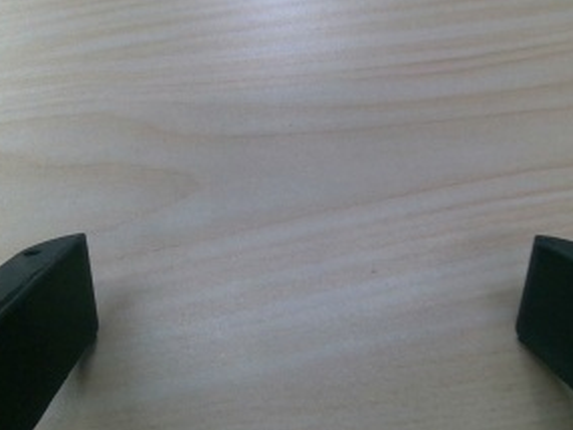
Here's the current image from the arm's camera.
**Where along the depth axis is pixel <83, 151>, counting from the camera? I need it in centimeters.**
It's about 11.2 cm away.

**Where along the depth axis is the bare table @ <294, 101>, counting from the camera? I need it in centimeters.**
It's about 12.5 cm away.

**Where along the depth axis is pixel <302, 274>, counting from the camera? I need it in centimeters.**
It's about 10.1 cm away.

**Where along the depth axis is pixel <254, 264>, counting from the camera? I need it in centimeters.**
It's about 10.1 cm away.

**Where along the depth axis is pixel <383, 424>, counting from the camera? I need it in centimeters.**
It's about 8.7 cm away.

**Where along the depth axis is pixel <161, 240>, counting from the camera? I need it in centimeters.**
It's about 10.2 cm away.

